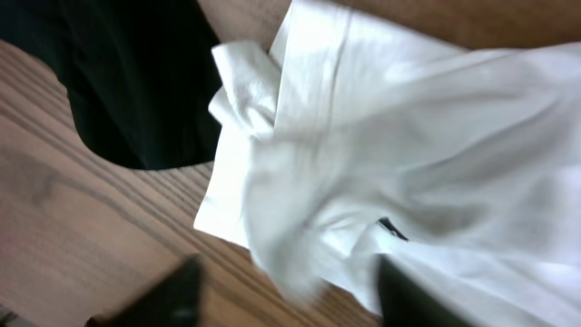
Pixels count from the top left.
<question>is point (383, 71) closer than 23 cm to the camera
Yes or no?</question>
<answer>yes</answer>
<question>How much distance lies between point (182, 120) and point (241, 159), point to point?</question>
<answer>approx 3.7 cm</answer>
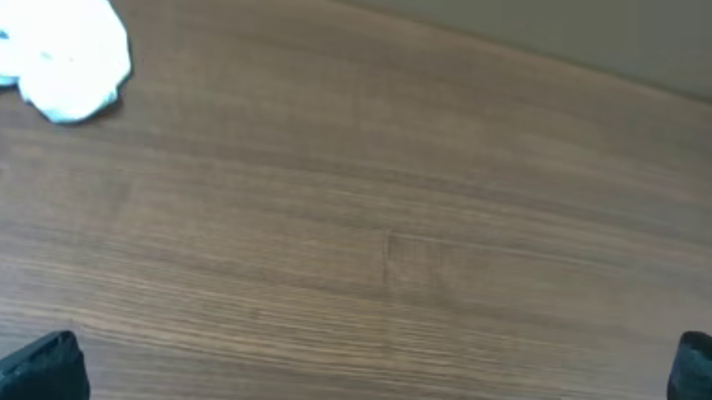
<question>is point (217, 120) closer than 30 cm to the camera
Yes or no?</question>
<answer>no</answer>
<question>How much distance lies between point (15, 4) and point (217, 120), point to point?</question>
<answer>approx 15.9 cm</answer>
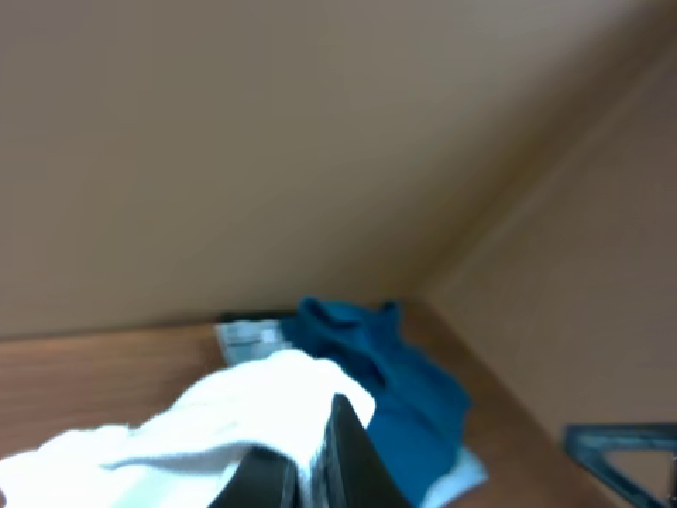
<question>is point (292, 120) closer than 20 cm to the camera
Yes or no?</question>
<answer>no</answer>
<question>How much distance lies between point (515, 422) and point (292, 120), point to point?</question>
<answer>approx 57.8 cm</answer>
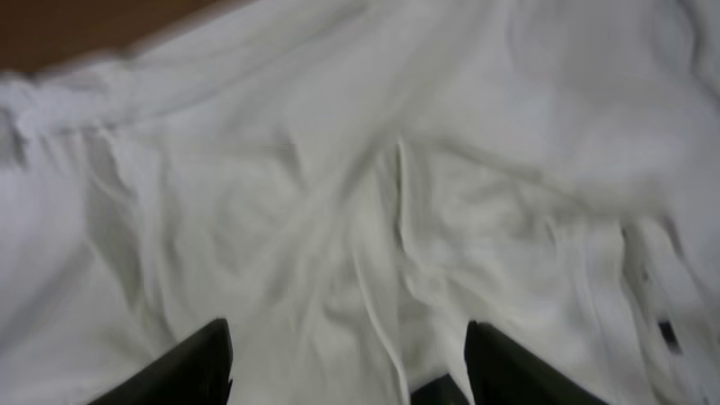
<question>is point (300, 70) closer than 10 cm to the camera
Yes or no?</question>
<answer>no</answer>
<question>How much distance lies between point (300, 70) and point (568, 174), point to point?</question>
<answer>approx 17.2 cm</answer>
